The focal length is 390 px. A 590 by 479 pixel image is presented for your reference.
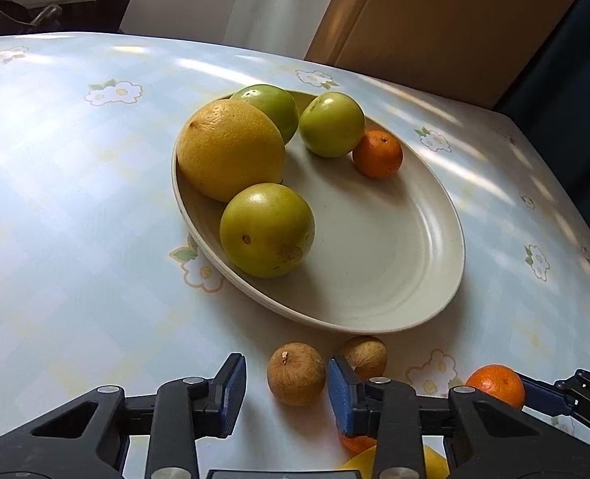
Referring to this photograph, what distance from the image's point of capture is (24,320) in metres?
0.148

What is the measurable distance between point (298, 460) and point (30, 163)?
0.230 m

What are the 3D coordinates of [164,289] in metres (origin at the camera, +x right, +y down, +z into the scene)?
(-0.065, 0.025, 0.186)

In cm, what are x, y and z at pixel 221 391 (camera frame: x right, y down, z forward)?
(-2.2, 4.5, 10.8)

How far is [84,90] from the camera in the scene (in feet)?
0.832

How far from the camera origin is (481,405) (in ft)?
0.276

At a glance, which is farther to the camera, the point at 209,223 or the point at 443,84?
the point at 443,84

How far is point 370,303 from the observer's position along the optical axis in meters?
0.221

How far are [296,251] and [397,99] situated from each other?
31.0 cm

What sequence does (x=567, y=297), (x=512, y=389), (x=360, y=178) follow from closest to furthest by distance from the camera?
1. (x=512, y=389)
2. (x=360, y=178)
3. (x=567, y=297)

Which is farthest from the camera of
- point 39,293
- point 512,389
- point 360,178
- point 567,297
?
point 567,297

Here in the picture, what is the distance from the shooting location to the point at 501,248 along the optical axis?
31.7 centimetres

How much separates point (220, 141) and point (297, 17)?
47.1 cm

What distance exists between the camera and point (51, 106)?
23.2cm

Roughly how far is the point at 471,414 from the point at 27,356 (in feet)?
0.574

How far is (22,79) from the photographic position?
24.0 cm

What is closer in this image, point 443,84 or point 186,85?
point 186,85

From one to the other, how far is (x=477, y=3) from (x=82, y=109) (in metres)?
0.467

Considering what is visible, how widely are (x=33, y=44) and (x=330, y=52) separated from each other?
0.337 m

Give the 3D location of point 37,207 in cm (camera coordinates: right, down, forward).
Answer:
(-14.5, -2.1, 18.4)

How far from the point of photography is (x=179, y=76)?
300 millimetres

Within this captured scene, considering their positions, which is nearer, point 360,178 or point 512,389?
point 512,389

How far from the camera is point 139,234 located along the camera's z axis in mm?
199
